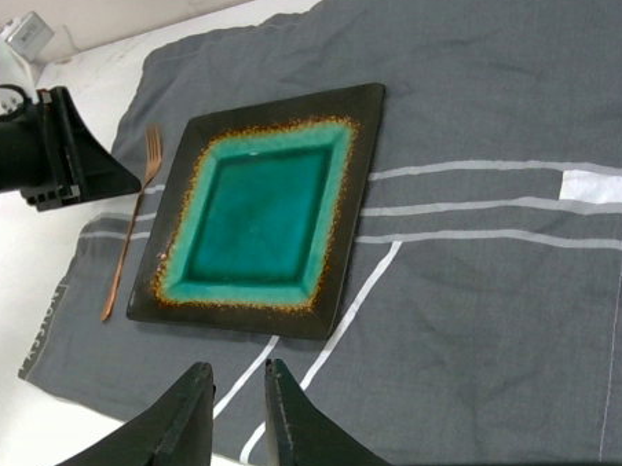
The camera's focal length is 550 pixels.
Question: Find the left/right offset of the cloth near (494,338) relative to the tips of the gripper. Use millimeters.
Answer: About 140 mm right.

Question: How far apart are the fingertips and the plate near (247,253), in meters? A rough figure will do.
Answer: approx 0.30 m

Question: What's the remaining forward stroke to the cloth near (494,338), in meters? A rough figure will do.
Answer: 0.10 m forward.

